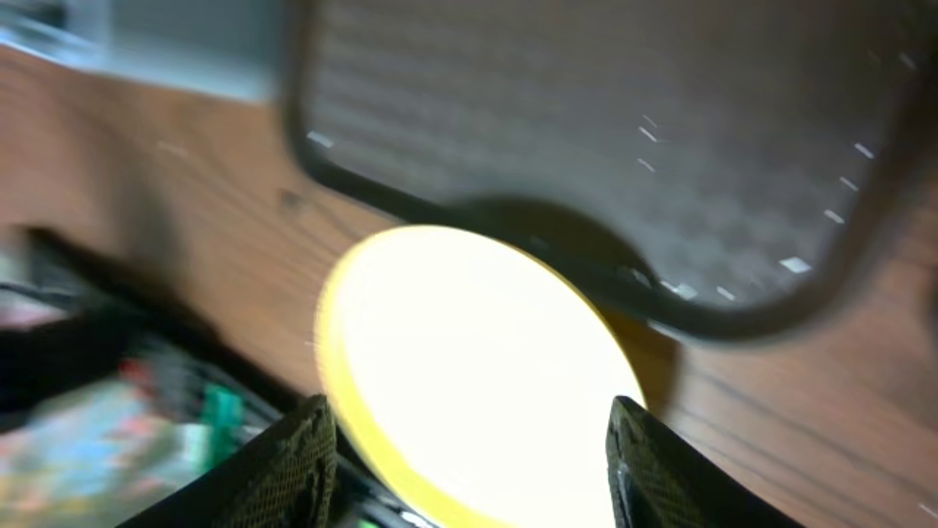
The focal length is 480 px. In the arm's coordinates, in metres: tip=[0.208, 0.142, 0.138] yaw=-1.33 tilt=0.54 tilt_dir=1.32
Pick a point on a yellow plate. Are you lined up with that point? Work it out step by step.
Yellow plate: at (477, 371)
Going straight down, the gripper lands at: (612, 285)
Offset right in the picture ≈ -0.068 m
Offset up in the picture ≈ -0.055 m
Picture right, in the arm's axes = (cos(yaw), sin(yaw)) = (cos(-1.33), sin(-1.33)) = (0.238, -0.971)
Picture up, in the arm's axes = (-sin(yaw), cos(yaw)) = (0.971, 0.238)
Move = offset right * picture right + offset up * picture up = -0.068 * (0.238, -0.971) + (-0.055) * (0.971, 0.238) = (-0.070, 0.053) m
Goal = tip + move = (0.208, 0.142) + (-0.070, 0.053) = (0.138, 0.195) m
Length of the move = sqrt((-0.070)^2 + 0.053^2) = 0.088 m
Lined up (within 0.02 m)? 0.088 >= 0.02, so no
